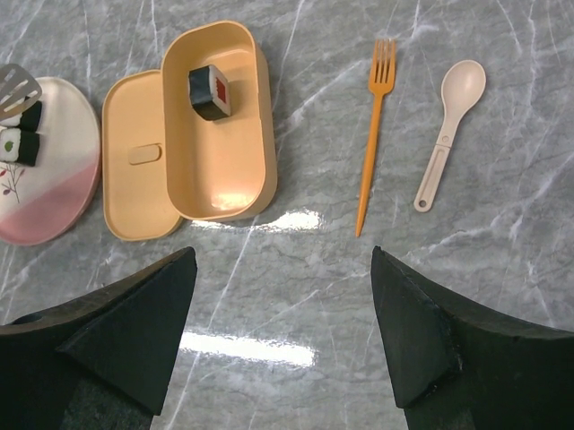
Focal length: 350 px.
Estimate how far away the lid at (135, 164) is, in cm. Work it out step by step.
Real span: about 18.8 cm
Edges: (123, 78), (146, 238)
Span in the image = sqrt((146 - 123)^2 + (238 - 78)^2) = 162 px
Distance = focal length * real span / span in the image = 350 * 18.8 / 162 = 40.6 cm
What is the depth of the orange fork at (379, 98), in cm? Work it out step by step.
Real span: about 15.1 cm
Edges: (368, 201), (386, 41)
Span in the image = sqrt((386 - 368)^2 + (201 - 41)^2) = 161 px
Distance = focal length * real span / span in the image = 350 * 15.1 / 161 = 32.8 cm
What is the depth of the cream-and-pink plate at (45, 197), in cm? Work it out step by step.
Real span: about 20.0 cm
Edges: (50, 77), (50, 239)
Span in the image = 239 - 77 = 162 px
Distance = focal length * real span / span in the image = 350 * 20.0 / 162 = 43.2 cm
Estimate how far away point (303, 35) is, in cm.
35.5
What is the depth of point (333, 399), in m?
0.310
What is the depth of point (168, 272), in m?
0.117
